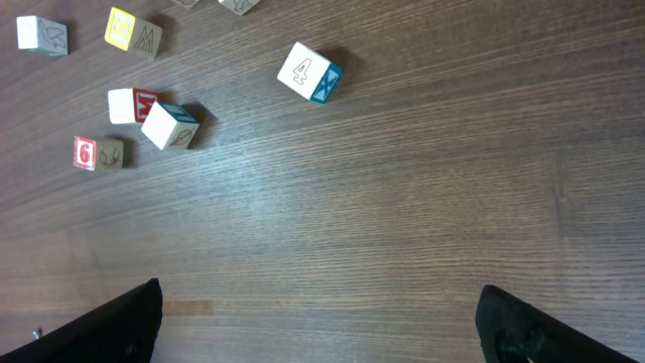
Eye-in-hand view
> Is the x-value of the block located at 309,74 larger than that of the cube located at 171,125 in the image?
yes
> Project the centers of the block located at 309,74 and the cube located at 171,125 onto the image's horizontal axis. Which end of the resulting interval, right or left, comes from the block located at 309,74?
right
